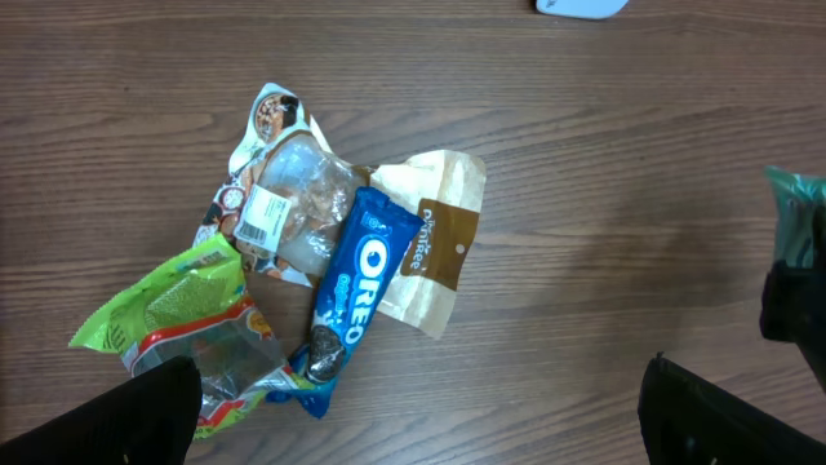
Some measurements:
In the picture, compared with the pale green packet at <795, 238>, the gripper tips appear lower.
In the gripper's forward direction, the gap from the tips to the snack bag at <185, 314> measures 180 millimetres.
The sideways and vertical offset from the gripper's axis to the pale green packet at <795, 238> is 255 millimetres right and 53 millimetres down.
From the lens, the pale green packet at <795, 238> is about 277 millimetres away.
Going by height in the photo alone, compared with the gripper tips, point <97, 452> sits lower.
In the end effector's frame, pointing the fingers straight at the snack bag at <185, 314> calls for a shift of 170 millimetres left and 117 millimetres down.
